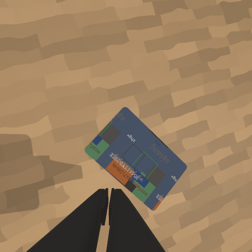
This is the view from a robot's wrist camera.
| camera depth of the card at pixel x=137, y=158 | 154 millimeters |
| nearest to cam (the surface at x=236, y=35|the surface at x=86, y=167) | the surface at x=86, y=167 |
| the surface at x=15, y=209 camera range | 130 millimeters |
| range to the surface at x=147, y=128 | 157 millimeters |
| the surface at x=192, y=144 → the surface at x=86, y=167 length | 104 millimeters |
